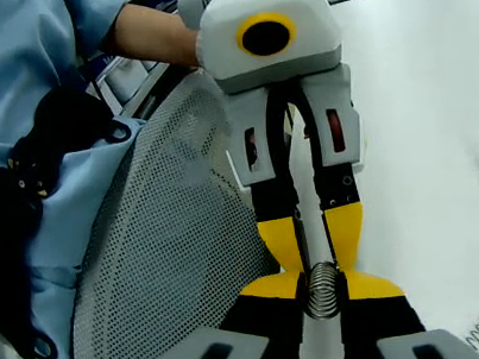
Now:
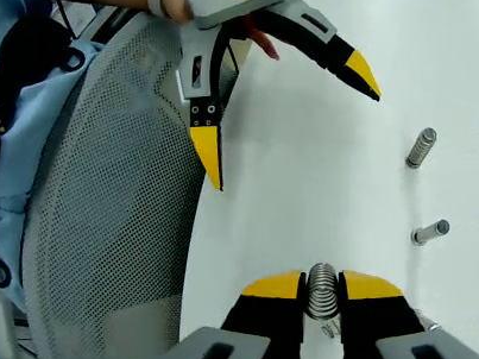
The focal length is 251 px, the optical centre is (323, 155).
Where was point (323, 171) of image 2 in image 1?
[407, 205]
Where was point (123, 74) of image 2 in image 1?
[171, 148]
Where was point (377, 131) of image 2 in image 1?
[443, 152]
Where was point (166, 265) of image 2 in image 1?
hidden
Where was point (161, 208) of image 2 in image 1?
[235, 284]
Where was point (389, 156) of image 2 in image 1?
[463, 172]
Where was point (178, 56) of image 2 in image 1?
[225, 127]
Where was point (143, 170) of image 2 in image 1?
[209, 246]
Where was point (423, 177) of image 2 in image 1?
out of view
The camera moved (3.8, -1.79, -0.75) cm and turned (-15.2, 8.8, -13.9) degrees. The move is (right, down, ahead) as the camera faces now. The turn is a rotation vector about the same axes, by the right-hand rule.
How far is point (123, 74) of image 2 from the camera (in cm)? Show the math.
Same point in image 1: (171, 148)
Lens distortion: too large to triangulate
Estimated depth ≈ 20.1 cm
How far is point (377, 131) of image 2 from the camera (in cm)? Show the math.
Same point in image 1: (443, 152)
Lens distortion: too large to triangulate
Estimated depth ≈ 27.0 cm
